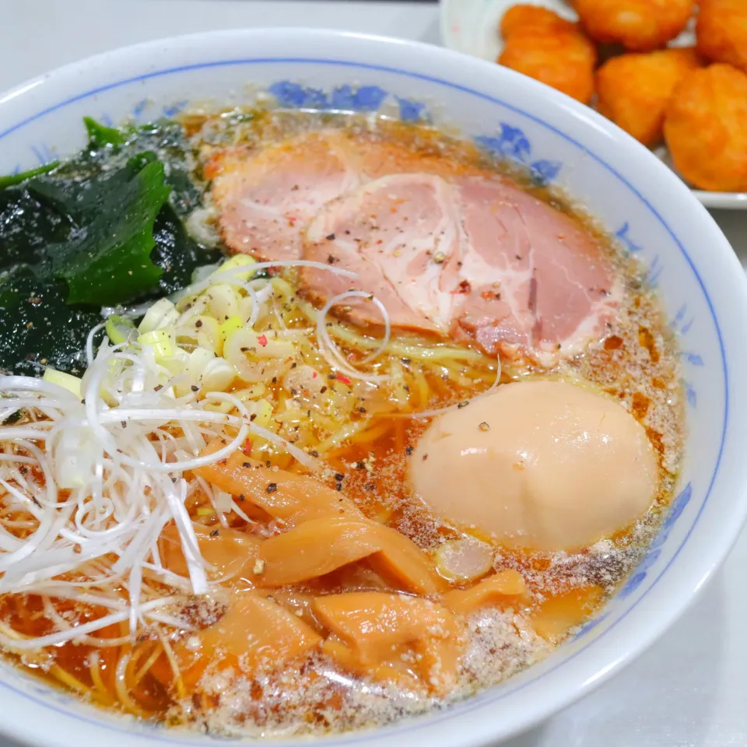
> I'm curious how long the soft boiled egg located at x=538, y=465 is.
about 2.1 in
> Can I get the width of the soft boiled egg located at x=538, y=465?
about 1.4 in
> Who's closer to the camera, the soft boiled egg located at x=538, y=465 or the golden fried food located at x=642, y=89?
the soft boiled egg
